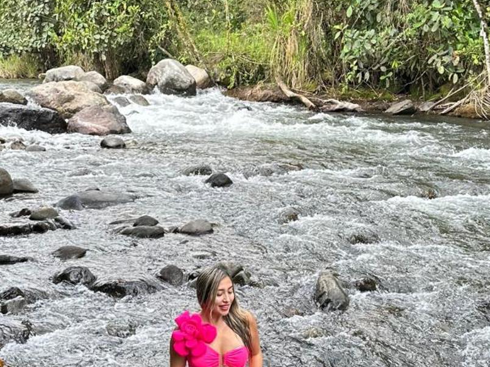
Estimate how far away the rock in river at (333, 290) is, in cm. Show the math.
Endpoints: (328, 269), (328, 311)
Real span ≈ 33.9 cm
Span in the image = 311 − 269 = 42 px
Focal length ≈ 750 px
Depth = focal length × real span / span in the image = 750 × 33.9 / 42 = 605.4 cm
